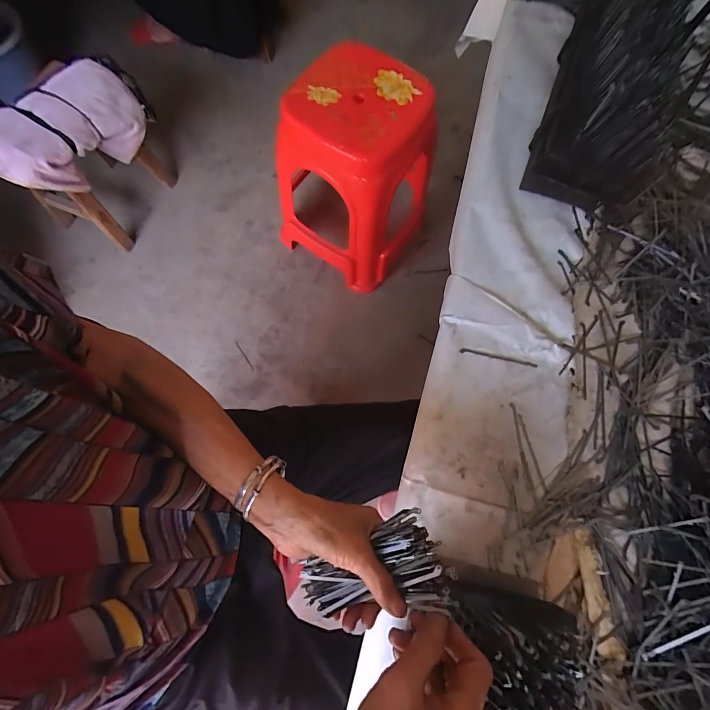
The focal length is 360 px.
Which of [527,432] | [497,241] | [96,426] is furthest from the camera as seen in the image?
[497,241]

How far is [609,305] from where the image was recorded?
1.661ft

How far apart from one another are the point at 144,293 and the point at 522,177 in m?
1.145

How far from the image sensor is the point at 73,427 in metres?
0.254

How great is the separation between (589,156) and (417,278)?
2.023 feet

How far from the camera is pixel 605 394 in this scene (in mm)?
483

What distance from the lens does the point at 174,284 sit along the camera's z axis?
3.859 ft

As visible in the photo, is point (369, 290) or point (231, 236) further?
point (231, 236)

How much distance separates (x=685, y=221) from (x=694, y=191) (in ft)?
0.326

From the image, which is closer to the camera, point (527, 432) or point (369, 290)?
point (527, 432)

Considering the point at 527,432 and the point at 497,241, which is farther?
the point at 497,241

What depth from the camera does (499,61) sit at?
2.017 ft

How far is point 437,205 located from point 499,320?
0.814m

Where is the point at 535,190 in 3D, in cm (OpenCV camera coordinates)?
(27.4, -25.1, 54.2)

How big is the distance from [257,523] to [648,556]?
462 mm

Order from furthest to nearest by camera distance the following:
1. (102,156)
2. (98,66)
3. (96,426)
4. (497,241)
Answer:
(102,156) → (98,66) → (497,241) → (96,426)

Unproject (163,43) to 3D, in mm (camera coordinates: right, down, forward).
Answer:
(-797, -1297, 1481)

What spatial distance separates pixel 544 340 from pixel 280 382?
0.824m

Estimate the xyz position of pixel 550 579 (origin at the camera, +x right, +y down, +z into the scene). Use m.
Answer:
(0.233, 0.268, 0.424)

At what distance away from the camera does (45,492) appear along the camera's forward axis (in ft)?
0.688

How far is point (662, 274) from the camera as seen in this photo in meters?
0.502

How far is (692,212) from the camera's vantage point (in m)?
0.511

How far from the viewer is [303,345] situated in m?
1.111
